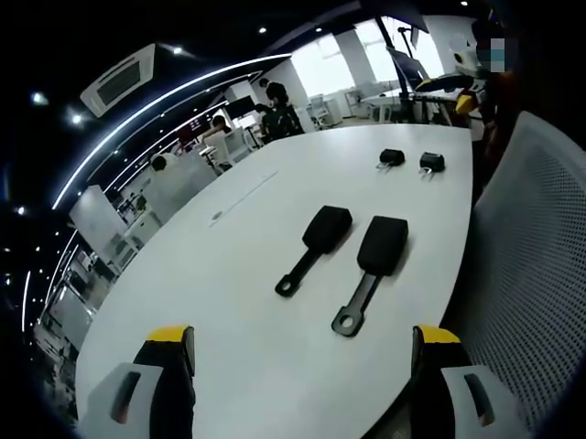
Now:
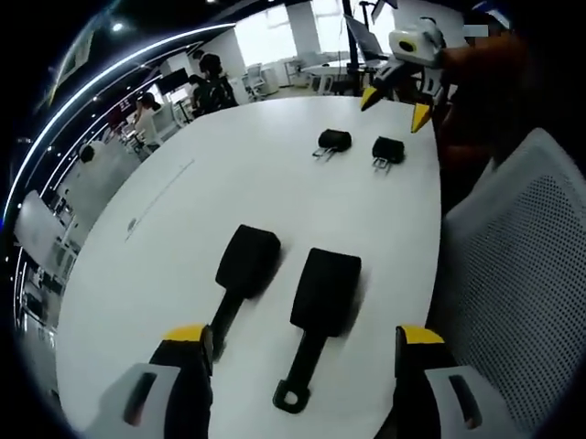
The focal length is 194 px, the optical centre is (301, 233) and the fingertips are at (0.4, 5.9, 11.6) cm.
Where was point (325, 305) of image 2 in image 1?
[382, 248]
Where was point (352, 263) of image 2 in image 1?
[401, 225]
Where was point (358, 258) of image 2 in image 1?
[405, 221]
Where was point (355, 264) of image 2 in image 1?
[404, 226]
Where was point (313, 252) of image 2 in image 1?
[375, 218]
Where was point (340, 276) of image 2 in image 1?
[393, 231]
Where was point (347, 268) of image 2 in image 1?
[398, 228]
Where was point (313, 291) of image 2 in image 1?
[374, 241]
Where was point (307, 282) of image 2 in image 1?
[370, 235]
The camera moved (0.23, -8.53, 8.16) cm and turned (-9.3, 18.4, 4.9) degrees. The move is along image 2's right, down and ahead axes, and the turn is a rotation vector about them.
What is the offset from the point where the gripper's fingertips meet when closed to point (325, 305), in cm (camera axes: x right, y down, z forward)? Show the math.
Same point in image 1: (382, 248)
Lens distortion: small
Without the rotation = (382, 248) rotated by (9.3, -18.4, -4.9) degrees = (315, 212)
Disparity in y = 212 - 305 = -93 px
Pixels from centre = 212 - 233 = -21 px
Depth = (focal length · move down - pixels from centre · move ahead) / disparity = (194 · (-8.53) - (-21) · 8.16) / (-93) = (-1654.82 - (-171.36)) / (-93) = -1483.46 / (-93) = 16.0 cm
Right of the camera ≈ 2.1 cm
Down from the camera ≈ 6.3 cm
Offset = (right, down, depth) - fingertips = (2.1, 6.3, 16.0) - (0.4, 5.9, 11.6) = (1.7, 0.4, 4.4) cm
Between the fingers? no
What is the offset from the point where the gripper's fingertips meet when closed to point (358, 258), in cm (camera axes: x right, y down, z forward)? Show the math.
Same point in image 1: (405, 221)
Lens distortion: small
Without the rotation = (405, 221) rotated by (9.3, -18.4, -4.9) degrees = (333, 186)
Disparity in y = 186 - 258 = -72 px
Pixels from centre = 186 - 233 = -47 px
Depth = (focal length · move down - pixels from centre · move ahead) / disparity = (194 · (-8.53) - (-47) · 8.16) / (-72) = (-1654.82 - (-383.52)) / (-72) = -1271.3 / (-72) = 17.7 cm
Right of the camera ≈ 5.3 cm
Down from the camera ≈ 2.4 cm
Offset = (right, down, depth) - fingertips = (5.3, 2.4, 17.7) - (0.4, 5.9, 11.6) = (4.9, -3.5, 6.1) cm
Between the fingers? no
